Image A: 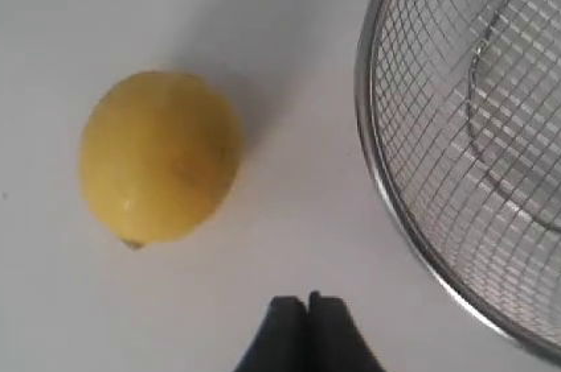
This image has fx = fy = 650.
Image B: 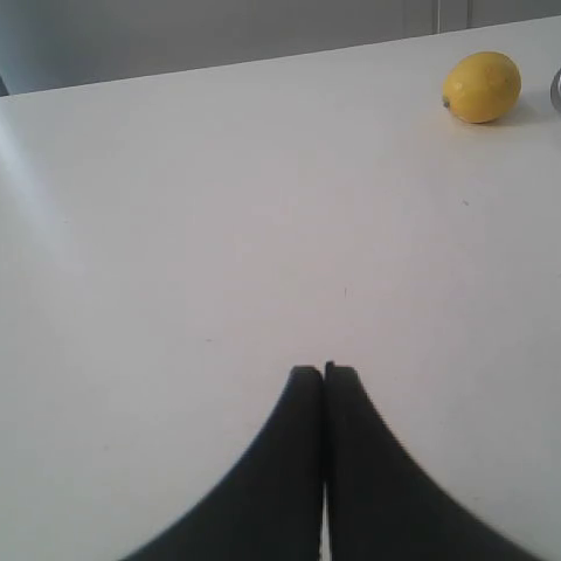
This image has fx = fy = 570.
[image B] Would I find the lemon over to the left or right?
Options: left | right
right
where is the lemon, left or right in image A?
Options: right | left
left
